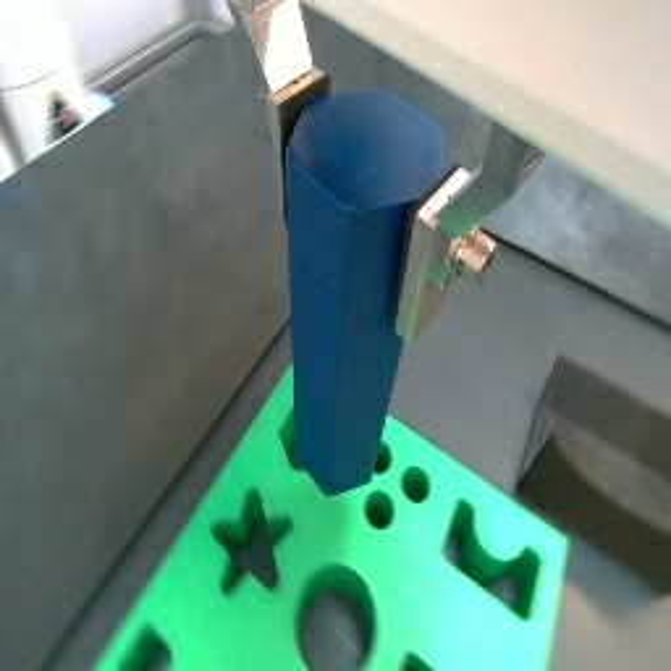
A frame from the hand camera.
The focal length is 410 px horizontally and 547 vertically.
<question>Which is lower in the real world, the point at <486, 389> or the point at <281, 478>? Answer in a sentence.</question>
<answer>Of the point at <486, 389> and the point at <281, 478>, the point at <486, 389> is lower.</answer>
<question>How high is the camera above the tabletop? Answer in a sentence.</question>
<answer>The camera is 331 mm above the tabletop.</answer>
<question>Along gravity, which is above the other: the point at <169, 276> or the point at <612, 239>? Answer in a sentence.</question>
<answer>Of the point at <169, 276> and the point at <612, 239>, the point at <169, 276> is higher.</answer>
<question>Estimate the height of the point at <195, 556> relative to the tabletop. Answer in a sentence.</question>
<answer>Measured up from the tabletop, the point at <195, 556> is at 49 mm.</answer>
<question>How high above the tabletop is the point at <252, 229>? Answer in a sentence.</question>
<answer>Relative to the tabletop, the height of the point at <252, 229> is 64 mm.</answer>
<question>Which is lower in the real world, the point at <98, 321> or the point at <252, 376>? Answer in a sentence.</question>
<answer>The one that's lower is the point at <252, 376>.</answer>
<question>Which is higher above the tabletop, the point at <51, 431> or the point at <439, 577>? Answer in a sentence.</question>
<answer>The one that's higher is the point at <51, 431>.</answer>
